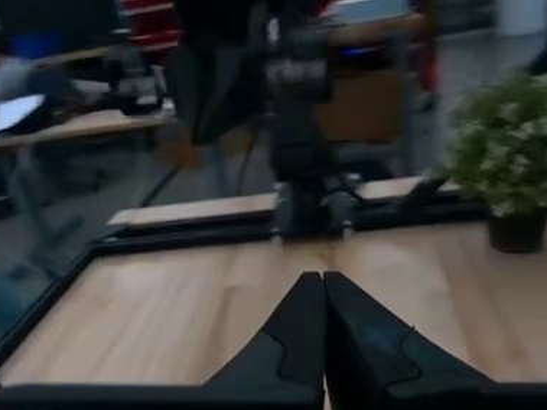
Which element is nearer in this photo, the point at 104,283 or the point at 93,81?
the point at 104,283

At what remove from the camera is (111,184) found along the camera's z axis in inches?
152.49

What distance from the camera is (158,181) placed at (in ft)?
12.200

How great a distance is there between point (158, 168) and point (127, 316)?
11.605 feet

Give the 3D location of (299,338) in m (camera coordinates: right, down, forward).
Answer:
(0.004, 0.021, 0.072)

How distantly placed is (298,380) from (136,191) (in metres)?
3.683

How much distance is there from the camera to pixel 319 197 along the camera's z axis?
0.706 m

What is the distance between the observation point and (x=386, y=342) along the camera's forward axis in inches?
2.76

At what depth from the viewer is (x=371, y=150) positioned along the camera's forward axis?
276.9cm

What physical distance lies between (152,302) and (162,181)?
10.396 ft

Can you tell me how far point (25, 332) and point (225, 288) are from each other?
10.36 inches

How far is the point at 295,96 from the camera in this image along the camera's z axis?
0.366 meters

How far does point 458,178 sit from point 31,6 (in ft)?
16.077

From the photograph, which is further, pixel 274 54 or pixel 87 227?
pixel 87 227

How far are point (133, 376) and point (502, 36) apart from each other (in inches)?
217.15

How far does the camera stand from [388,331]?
2.93 inches

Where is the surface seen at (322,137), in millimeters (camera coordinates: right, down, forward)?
(70, -95, 663)

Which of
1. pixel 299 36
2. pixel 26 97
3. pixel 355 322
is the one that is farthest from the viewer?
pixel 26 97

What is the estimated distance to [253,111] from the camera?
1.177 ft

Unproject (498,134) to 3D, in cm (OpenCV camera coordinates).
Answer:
(23.9, -7.4, 49.0)

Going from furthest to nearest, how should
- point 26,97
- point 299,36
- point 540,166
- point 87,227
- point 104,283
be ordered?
1. point 87,227
2. point 26,97
3. point 104,283
4. point 540,166
5. point 299,36

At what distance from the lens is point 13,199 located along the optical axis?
111.97 inches

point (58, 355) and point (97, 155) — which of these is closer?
point (58, 355)
